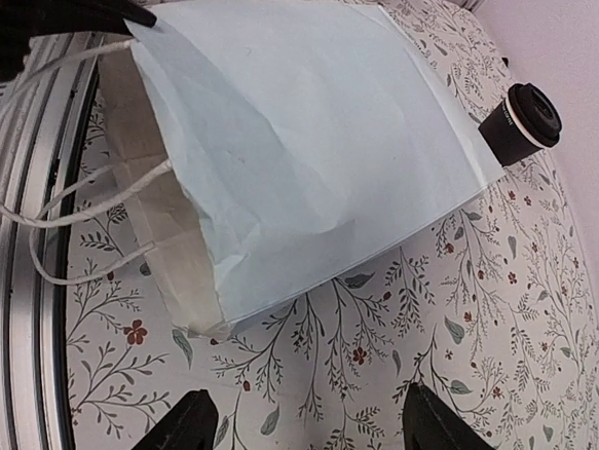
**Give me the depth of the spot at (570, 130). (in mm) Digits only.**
498

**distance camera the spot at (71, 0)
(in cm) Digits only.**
11.0

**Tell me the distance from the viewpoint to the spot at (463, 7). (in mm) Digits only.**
691

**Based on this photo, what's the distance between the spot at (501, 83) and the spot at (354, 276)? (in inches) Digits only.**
20.5

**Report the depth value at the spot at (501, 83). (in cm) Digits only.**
55.3

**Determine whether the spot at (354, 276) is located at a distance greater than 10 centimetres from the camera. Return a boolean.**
true

